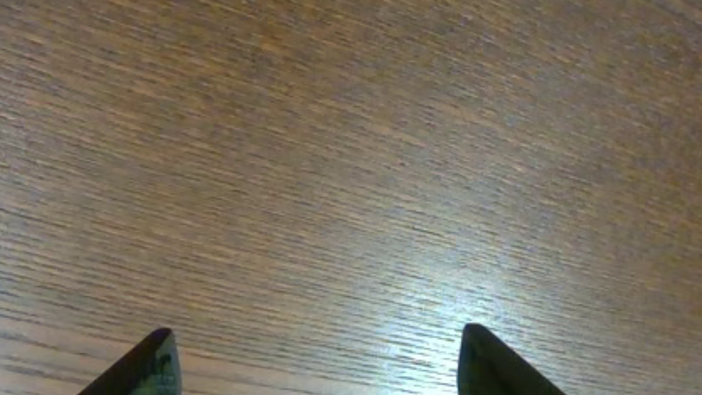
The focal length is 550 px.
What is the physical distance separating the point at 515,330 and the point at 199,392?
0.11 metres

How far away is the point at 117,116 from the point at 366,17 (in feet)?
0.22

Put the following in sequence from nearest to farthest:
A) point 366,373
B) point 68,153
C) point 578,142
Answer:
point 68,153, point 578,142, point 366,373

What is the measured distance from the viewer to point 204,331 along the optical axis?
0.17 meters

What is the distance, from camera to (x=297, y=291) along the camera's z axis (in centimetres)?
16.7

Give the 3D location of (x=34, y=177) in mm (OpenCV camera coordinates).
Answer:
(-83, -5, 139)

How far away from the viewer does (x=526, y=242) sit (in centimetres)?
17.2

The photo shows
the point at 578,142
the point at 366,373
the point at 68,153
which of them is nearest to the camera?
the point at 68,153

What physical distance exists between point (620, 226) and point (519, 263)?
0.110 feet

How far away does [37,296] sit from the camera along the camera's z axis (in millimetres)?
155

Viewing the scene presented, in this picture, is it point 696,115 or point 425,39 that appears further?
point 696,115

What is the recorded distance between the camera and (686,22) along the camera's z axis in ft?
0.49

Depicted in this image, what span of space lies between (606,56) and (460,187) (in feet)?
0.17

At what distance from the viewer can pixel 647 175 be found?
0.552 ft

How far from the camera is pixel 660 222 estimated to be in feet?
0.58

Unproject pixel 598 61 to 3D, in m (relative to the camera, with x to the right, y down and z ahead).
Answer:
(0.067, -0.037, 0.149)

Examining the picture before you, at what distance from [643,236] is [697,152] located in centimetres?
3.0

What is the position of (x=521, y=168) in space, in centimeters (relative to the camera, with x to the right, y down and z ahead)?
(4.9, -0.8, 16.0)

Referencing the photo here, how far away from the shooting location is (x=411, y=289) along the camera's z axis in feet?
0.57

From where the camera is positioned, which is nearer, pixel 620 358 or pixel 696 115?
pixel 696 115

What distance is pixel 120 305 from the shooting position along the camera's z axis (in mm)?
160

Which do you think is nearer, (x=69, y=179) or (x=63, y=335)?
(x=69, y=179)

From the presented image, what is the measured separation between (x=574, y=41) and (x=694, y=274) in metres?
0.10
